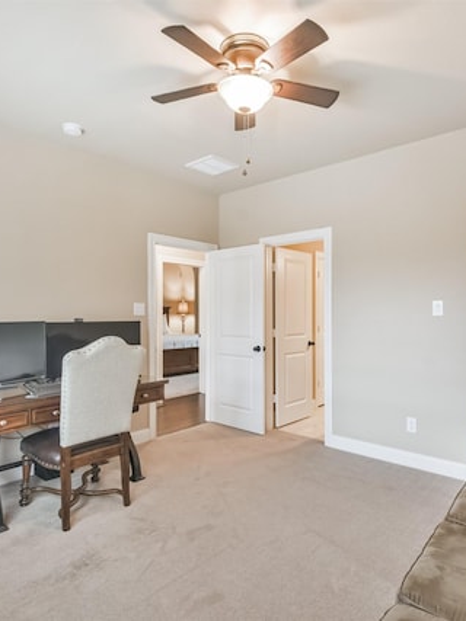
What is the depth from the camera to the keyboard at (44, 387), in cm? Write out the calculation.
Edge pixels: (25, 391), (60, 386)
Actual span across the view ≈ 24.1 cm
Apparent span = sqrt((60 - 25)^2 + (391 - 386)^2) = 35 px
Focal length ≈ 420 px
Distance = focal length * actual span / apparent span = 420 * 24.1 / 35 = 289.2 cm
